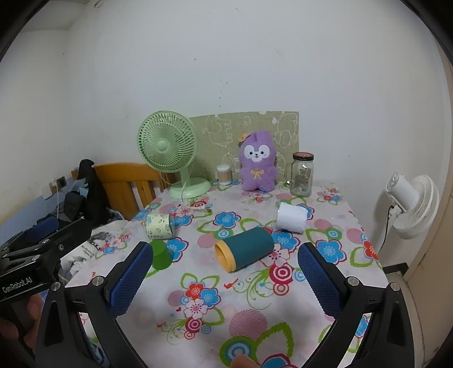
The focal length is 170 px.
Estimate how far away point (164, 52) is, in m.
0.547
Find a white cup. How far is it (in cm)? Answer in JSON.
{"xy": [291, 218], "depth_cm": 37.5}
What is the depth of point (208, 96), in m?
0.618
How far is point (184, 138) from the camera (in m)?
0.517
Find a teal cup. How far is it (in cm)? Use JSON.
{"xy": [244, 249], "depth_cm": 30.8}
